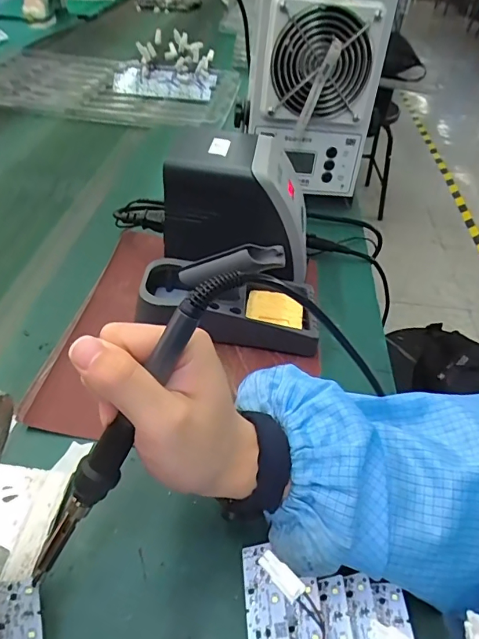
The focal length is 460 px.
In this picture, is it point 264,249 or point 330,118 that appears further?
point 330,118

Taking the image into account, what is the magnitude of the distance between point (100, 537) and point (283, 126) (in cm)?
49.7

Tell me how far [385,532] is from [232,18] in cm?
131.4

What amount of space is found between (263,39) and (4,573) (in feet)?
1.887

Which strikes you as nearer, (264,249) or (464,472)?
(464,472)

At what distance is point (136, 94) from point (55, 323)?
0.708m

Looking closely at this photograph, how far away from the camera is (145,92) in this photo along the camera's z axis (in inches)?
37.60

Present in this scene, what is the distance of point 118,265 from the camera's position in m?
0.513

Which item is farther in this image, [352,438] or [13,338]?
[13,338]

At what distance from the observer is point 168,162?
436mm

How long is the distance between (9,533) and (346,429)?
218 millimetres

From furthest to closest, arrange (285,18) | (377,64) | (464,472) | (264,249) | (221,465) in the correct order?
(377,64) → (285,18) → (264,249) → (464,472) → (221,465)

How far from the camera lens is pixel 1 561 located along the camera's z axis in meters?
0.274

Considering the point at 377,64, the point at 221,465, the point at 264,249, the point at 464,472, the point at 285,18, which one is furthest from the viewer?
the point at 377,64

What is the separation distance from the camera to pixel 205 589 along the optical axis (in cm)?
27.6

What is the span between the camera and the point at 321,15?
0.525 m

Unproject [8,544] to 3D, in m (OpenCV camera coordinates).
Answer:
(-0.142, 0.138, 0.280)

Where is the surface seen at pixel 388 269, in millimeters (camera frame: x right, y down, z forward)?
(575, -192, 1768)

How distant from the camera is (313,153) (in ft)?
1.967

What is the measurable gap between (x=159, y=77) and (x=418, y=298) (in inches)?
47.95

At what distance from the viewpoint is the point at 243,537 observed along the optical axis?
0.957ft

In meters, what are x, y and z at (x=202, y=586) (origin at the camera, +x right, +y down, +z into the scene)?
(-0.023, 0.162, 0.277)

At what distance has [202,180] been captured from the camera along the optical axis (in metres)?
0.434
